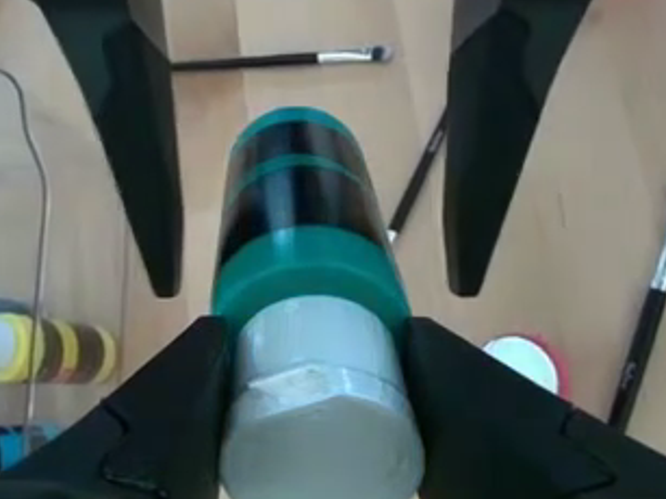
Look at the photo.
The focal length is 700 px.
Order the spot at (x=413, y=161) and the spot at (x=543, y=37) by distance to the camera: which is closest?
the spot at (x=543, y=37)

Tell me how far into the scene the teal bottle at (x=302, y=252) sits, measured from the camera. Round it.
11 centimeters

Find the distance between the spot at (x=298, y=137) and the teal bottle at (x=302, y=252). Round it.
4 centimeters

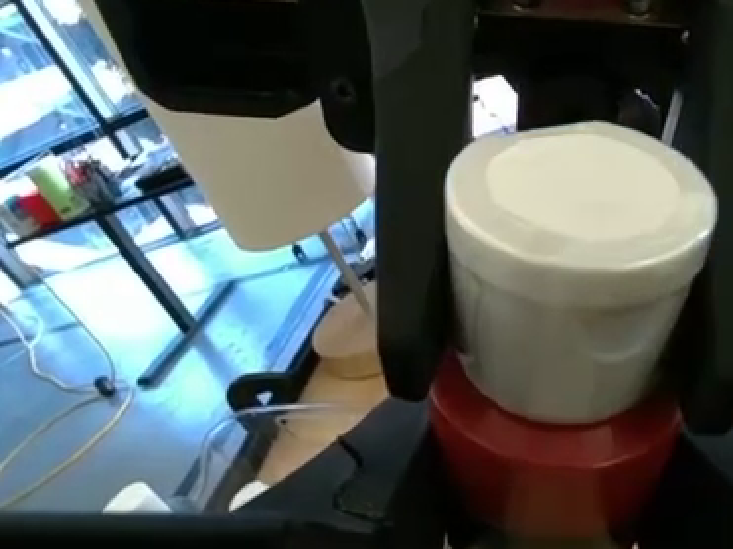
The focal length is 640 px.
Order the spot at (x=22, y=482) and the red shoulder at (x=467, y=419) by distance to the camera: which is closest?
the red shoulder at (x=467, y=419)

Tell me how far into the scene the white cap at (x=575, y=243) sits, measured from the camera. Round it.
5 centimeters

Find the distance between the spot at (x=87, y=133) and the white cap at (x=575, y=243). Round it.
434 centimeters

